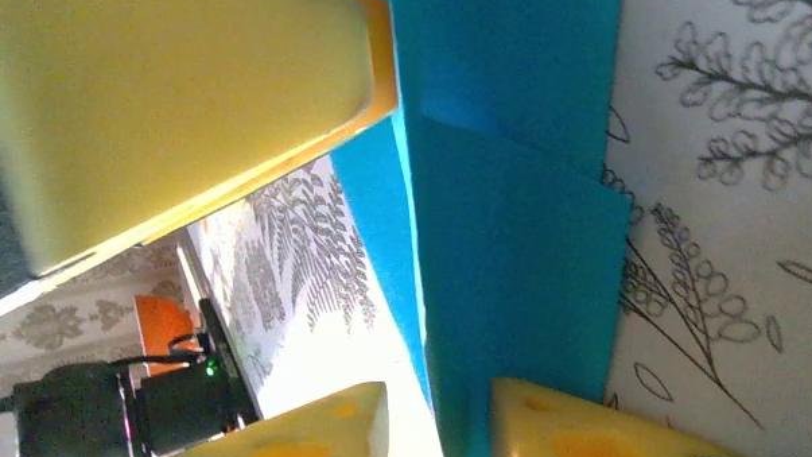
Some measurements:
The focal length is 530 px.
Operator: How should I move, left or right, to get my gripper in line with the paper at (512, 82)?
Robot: right
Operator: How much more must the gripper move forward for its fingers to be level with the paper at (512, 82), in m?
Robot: 0.007
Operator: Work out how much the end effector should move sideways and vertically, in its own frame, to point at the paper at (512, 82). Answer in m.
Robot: right by 0.010 and up by 0.055
